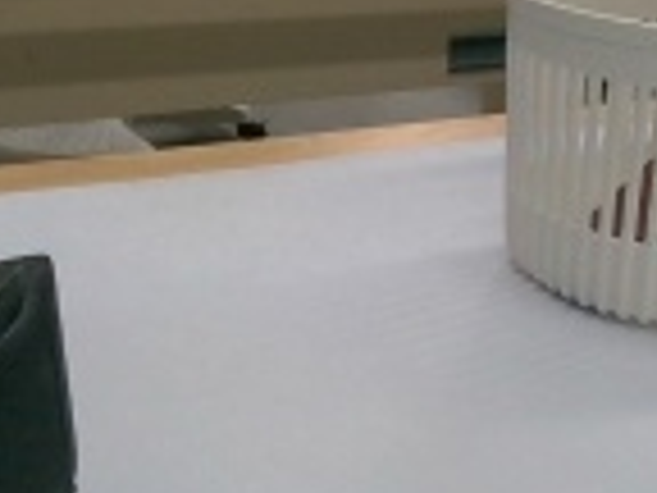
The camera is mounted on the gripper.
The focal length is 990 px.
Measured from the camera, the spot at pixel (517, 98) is 33.1cm away.
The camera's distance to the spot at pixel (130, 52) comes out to 146.7cm.
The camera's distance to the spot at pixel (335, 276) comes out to 36.2cm.
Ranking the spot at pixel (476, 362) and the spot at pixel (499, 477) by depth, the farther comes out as the spot at pixel (476, 362).
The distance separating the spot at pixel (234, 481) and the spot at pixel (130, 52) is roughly 128.4cm.
